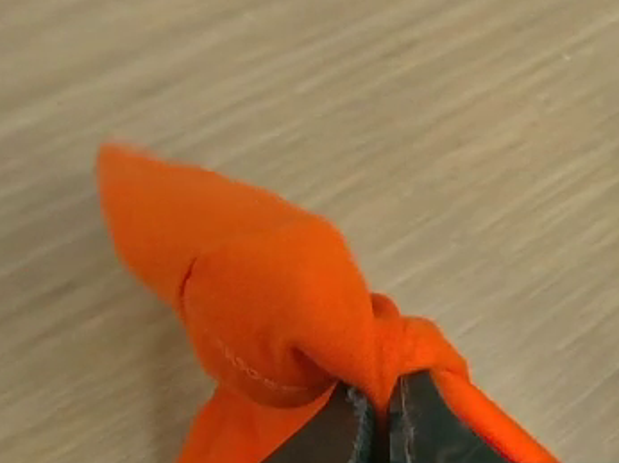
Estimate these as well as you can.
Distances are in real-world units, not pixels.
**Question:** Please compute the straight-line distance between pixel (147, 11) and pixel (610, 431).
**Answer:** 0.370 metres.

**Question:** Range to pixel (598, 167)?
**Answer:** 0.452 metres.

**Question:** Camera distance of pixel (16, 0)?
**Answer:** 0.397 metres.

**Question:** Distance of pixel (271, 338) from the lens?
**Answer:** 0.142 metres.

